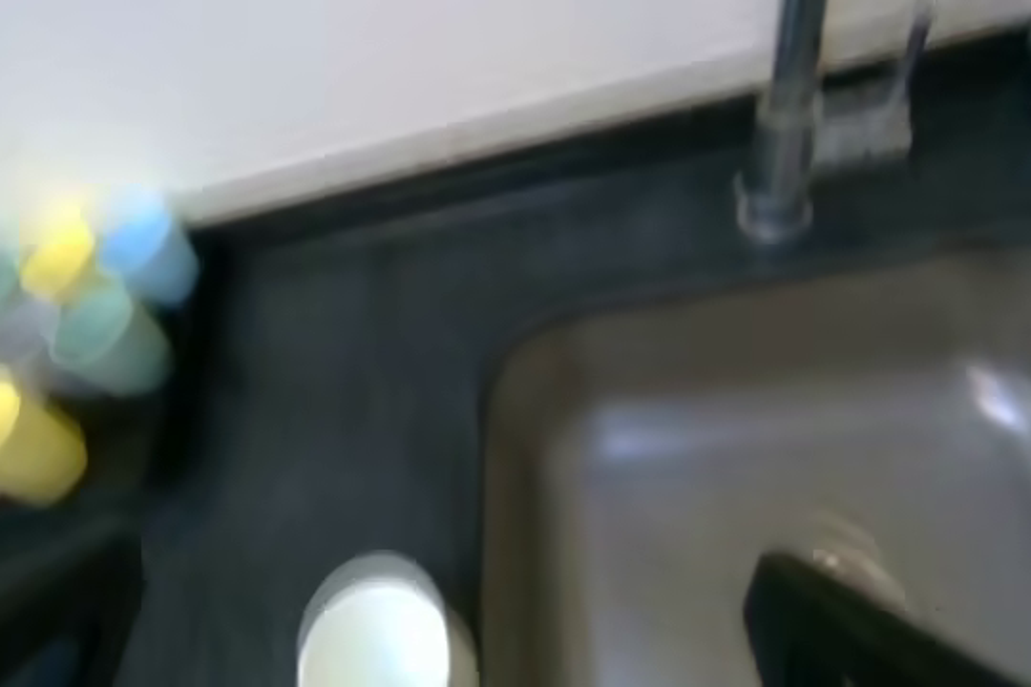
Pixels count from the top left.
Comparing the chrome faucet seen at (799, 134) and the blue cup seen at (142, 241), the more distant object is the blue cup.
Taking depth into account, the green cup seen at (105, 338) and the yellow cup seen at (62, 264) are 131 millimetres apart.
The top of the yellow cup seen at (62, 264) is 85 millimetres above the work surface.
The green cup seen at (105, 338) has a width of 96 millimetres.
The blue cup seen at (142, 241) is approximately 67 millimetres in width.
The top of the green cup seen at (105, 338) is 84 millimetres above the work surface.
